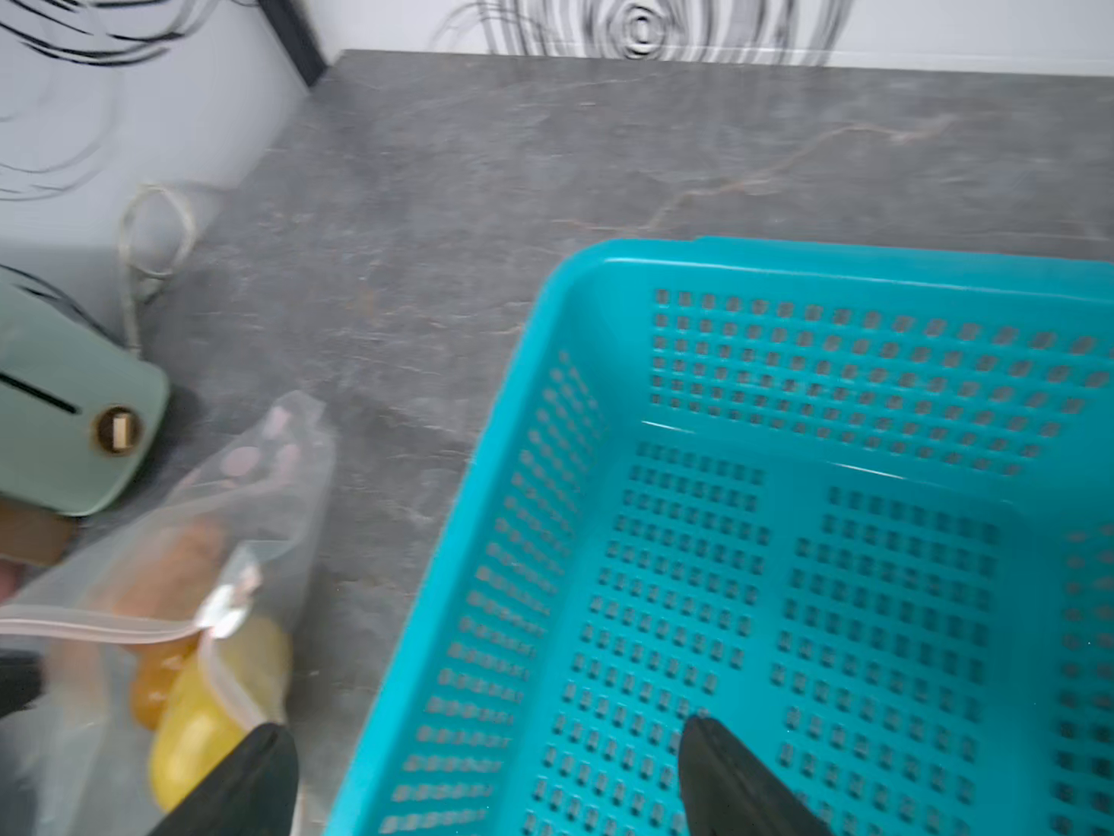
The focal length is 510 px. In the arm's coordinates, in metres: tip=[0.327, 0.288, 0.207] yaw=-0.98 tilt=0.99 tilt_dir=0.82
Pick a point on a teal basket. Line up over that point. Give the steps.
Teal basket: at (843, 505)
Going straight down, the gripper lands at: (613, 745)
Offset right in the image: about 0.127 m
Offset up in the image: about 0.101 m
Image right, in the arm's axes = (cos(yaw), sin(yaw)) = (cos(-0.98), sin(-0.98)) = (0.557, -0.830)
Image up, in the arm's axes = (-sin(yaw), cos(yaw)) = (0.830, 0.557)
Move = offset right * image right + offset up * image up = 0.127 * (0.557, -0.830) + 0.101 * (0.830, 0.557) = (0.155, -0.049) m
Goal = tip + move = (0.327, 0.288) + (0.155, -0.049) = (0.482, 0.239) m
Distance to move = sqrt(0.155^2 + (-0.049)^2) = 0.163 m
Lined up already (within 0.02 m)? 0.163 >= 0.02, so no
